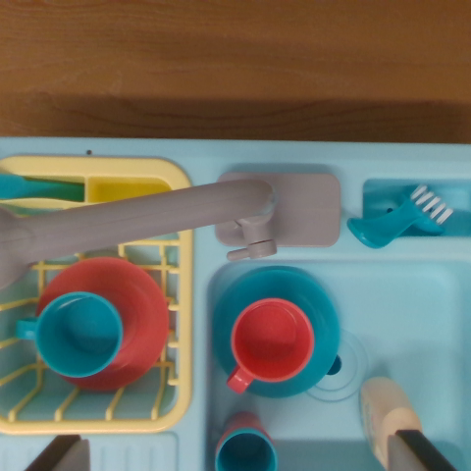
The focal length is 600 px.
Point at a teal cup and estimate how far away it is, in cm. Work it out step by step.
Location: (77, 333)
Opposite edges: (53, 300), (96, 372)
Size in the image = √((96 − 53)² + (372 − 300)²) = 84 px
Physical size ≈ 5.8 cm
Depth = focal length × physical size / size in the image = 600 × 5.8 / 84 = 41.4 cm
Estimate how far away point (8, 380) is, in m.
0.412
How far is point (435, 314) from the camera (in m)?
0.474
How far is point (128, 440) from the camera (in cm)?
40.0
